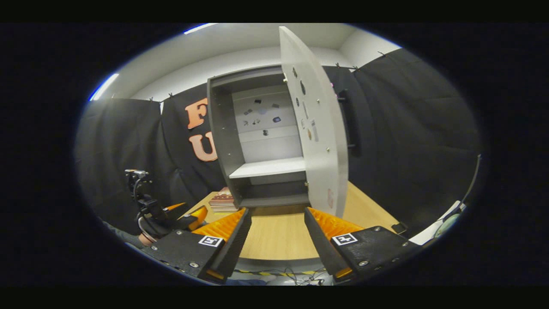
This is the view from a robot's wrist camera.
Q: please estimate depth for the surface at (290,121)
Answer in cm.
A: 76.2 centimetres
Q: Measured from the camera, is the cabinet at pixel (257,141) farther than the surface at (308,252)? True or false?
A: true
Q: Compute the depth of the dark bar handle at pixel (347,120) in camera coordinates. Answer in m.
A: 0.824 metres
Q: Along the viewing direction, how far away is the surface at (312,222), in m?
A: 0.112 metres
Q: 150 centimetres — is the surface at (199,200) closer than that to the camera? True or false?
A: true
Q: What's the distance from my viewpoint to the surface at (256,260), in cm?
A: 36.3 centimetres
